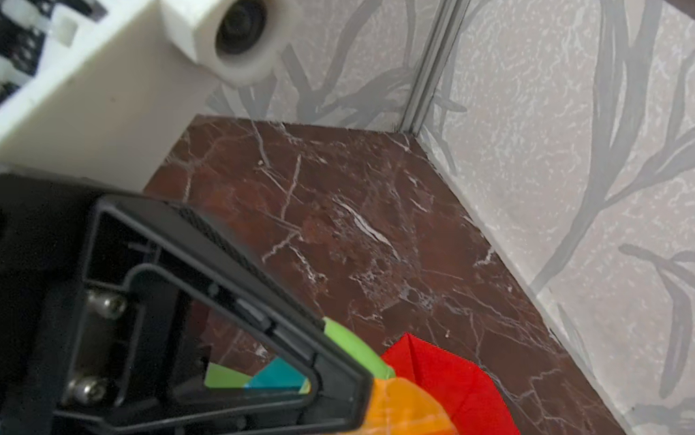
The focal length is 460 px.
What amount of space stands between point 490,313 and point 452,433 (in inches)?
17.60

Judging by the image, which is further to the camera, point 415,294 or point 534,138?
point 534,138

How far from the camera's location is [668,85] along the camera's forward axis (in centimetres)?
46.0

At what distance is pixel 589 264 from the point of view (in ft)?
1.79

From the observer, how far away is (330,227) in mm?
586

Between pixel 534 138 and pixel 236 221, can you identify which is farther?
pixel 534 138

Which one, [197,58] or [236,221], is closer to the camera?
[197,58]

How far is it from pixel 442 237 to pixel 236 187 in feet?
0.88

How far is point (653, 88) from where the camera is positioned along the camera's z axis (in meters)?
0.47

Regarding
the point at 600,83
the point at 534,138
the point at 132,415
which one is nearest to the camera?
the point at 132,415

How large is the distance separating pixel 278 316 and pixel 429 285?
1.473ft

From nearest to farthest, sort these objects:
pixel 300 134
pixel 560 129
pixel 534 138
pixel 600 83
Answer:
pixel 600 83, pixel 560 129, pixel 534 138, pixel 300 134

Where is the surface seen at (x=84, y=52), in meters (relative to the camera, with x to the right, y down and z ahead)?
(-0.062, -0.037, 0.133)

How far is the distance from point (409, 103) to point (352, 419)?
791mm

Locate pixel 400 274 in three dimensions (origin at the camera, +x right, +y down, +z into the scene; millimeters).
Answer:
(67, 66, 557)

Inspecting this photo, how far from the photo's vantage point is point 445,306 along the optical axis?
0.53 m

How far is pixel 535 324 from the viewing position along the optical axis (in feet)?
1.81

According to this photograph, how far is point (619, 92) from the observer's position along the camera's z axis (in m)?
0.51

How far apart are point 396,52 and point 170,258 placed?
0.73 meters

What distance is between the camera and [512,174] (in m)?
0.67

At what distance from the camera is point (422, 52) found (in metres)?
0.81

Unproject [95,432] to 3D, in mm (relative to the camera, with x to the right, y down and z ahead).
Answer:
(-63, 52, 129)

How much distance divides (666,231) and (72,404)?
538 mm
